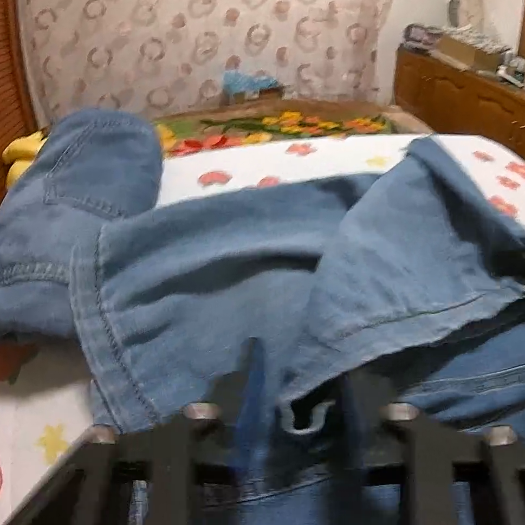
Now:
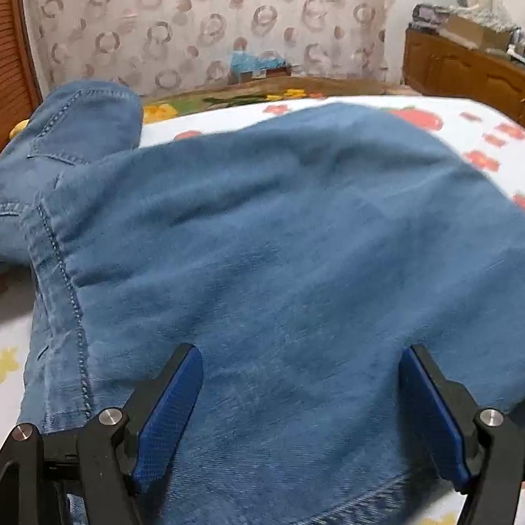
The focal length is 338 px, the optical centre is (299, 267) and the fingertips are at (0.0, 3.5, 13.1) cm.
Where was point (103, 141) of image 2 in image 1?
[127, 182]
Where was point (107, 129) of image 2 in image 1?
[130, 169]
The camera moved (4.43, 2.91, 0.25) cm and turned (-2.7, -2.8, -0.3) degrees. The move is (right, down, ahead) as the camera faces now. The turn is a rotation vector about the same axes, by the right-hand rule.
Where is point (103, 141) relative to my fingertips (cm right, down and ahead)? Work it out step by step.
In image 1: (127, 182)
Lens distortion: too large to triangulate
Depth ~ 23.6 cm
Right of the camera ~ -16.6 cm
Down from the camera ~ -10.6 cm
From the fingertips = (right, down, depth) - fingertips = (-16.6, -10.6, 23.6) - (0.0, 3.5, 13.1) = (-16.6, -14.1, 10.5) cm
Between the fingers? no
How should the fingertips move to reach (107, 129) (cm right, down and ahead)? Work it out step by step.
In image 1: (130, 169)
Lens distortion: too large to triangulate
Depth ~ 24.7 cm
Right of the camera ~ -17.2 cm
Down from the camera ~ -12.3 cm
From the fingertips = (right, down, depth) - fingertips = (-17.2, -12.3, 24.7) - (0.0, 3.5, 13.1) = (-17.2, -15.8, 11.6) cm
Between the fingers? no
